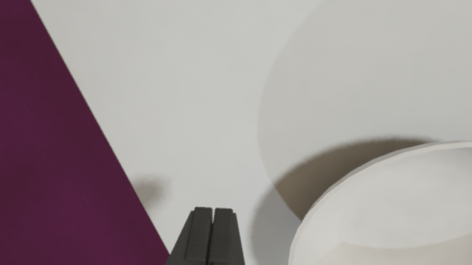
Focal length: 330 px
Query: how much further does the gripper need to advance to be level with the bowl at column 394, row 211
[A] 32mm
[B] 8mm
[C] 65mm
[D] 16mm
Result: [C]
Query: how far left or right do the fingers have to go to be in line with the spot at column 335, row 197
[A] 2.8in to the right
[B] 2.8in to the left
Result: [A]
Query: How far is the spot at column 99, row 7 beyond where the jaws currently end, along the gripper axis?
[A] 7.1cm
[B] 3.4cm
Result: [A]
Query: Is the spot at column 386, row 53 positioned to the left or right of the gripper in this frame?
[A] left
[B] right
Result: [B]
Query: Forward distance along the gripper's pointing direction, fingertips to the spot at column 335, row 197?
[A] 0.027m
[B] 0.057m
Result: [B]
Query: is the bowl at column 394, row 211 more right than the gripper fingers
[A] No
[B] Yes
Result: [B]
